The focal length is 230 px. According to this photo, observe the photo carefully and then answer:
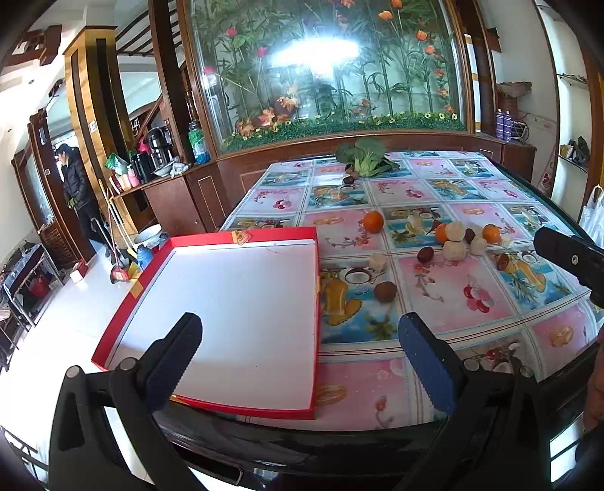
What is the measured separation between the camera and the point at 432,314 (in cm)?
21.3

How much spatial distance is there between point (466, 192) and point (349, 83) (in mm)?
1174

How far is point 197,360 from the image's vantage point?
20.4 cm

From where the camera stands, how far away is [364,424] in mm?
140

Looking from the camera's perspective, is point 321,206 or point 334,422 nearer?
point 334,422

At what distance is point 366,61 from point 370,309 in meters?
1.524

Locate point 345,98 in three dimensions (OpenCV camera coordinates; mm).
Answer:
(289, -952, 1222)

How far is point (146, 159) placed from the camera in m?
1.357

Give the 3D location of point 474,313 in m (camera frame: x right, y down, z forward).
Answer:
(0.192, 0.071, 0.195)

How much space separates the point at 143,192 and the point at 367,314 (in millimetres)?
2217

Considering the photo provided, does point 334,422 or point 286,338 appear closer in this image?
point 334,422

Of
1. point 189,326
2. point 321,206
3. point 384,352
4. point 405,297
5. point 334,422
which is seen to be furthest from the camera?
point 321,206

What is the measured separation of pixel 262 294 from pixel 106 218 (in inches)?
89.23

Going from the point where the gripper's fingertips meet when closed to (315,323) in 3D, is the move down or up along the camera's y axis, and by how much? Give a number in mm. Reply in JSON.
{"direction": "down", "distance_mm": 38}

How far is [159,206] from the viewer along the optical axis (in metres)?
1.492

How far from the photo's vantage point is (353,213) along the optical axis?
0.419 meters

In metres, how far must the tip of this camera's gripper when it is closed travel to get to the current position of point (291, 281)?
0.161

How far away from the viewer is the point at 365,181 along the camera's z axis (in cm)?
54.2

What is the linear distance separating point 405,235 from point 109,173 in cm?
211.9

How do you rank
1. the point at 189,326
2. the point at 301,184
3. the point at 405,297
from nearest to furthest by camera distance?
the point at 189,326 < the point at 405,297 < the point at 301,184

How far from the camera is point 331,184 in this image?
558mm

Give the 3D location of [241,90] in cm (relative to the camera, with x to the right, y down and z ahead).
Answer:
(-37.3, -103.2, 121.9)

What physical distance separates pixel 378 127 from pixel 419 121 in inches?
12.12

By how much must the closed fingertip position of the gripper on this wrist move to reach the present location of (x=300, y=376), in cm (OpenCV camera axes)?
(0.1, 7.8, 5.4)

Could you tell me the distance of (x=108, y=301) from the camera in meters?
1.509

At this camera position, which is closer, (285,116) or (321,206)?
(321,206)

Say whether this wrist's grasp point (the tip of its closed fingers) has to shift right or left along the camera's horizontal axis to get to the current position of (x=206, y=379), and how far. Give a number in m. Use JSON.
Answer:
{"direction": "left", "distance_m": 0.089}
